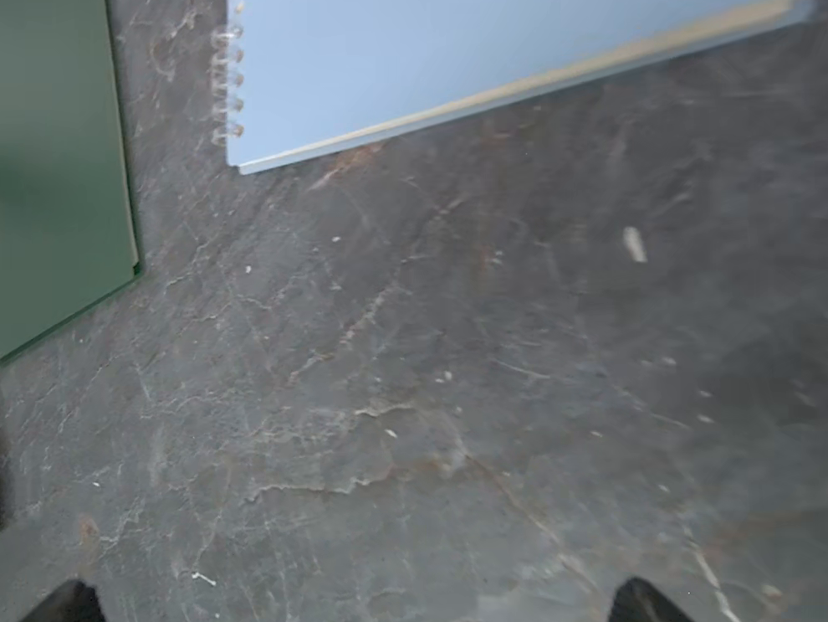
Where would you grab the green cover at <52, 218>, its left or right side, to pull it in toward the middle of the image?
=> right
Suppose the image is mirrored so that its left and right trade places. Is the green cover at <52, 218> then on the left or right side?
=> right
